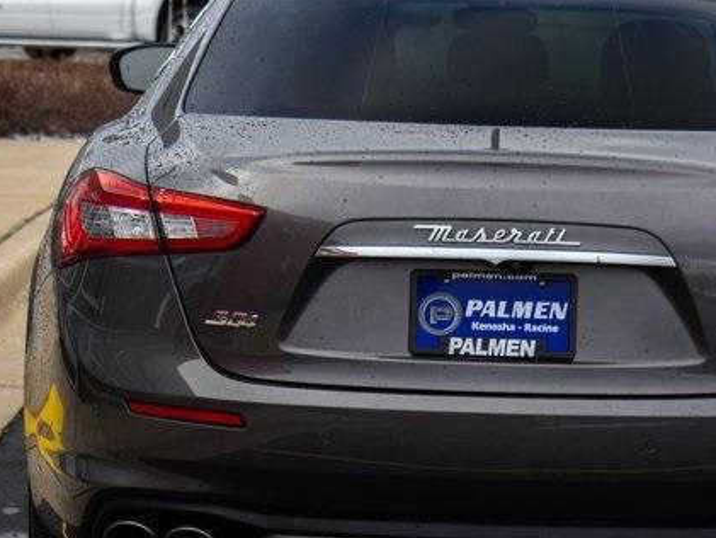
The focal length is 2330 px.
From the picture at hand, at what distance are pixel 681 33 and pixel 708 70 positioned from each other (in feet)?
0.55

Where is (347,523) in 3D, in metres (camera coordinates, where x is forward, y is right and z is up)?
(4.64, -0.02, -0.51)

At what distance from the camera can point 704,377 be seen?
4.57m

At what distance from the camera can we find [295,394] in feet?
15.0

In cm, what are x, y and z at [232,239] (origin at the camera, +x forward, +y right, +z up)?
(467, -25, 6)

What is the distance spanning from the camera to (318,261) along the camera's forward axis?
15.2 feet

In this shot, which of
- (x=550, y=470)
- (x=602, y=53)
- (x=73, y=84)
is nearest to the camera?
(x=550, y=470)

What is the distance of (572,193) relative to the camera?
15.2ft

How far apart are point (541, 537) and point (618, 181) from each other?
726mm

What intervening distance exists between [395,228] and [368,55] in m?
0.82

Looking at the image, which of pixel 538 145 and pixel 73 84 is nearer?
pixel 538 145

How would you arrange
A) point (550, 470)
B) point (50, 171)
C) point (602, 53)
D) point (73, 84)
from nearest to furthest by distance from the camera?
point (550, 470) → point (602, 53) → point (50, 171) → point (73, 84)

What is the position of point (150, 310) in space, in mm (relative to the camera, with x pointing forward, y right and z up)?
(4726, -417, -84)

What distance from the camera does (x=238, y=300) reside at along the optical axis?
15.2 feet

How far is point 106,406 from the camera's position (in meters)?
4.77

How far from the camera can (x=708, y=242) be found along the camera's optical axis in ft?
15.1

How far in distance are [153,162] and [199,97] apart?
0.36 m

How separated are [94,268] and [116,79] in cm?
235

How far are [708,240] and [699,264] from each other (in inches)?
2.0

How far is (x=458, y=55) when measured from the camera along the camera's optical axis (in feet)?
17.5

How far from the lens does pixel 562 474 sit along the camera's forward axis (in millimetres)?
4531

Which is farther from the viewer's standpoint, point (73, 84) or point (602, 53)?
point (73, 84)

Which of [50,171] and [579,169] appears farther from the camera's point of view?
[50,171]
